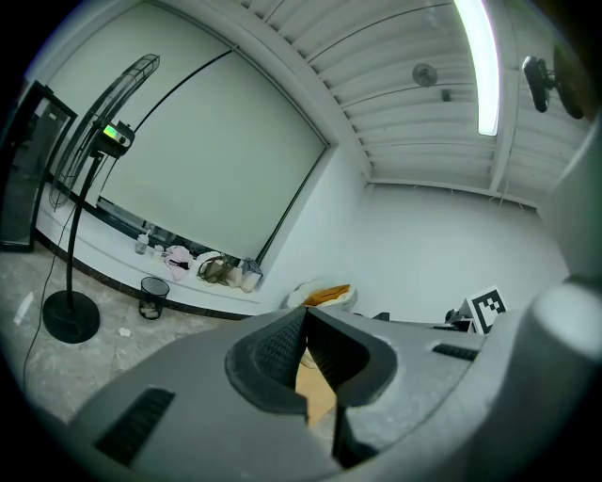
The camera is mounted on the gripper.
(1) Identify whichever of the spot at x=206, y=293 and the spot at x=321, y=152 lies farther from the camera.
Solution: The spot at x=321, y=152.
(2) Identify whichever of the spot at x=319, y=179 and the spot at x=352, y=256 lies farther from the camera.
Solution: The spot at x=352, y=256.
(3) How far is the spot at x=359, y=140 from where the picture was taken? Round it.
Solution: About 1.8 metres.
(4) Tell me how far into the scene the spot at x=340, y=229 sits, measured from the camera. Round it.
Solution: About 2.1 metres.
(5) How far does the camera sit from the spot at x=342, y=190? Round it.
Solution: About 1.9 metres.
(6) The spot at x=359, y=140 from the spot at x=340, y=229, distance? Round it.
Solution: About 1.4 metres.
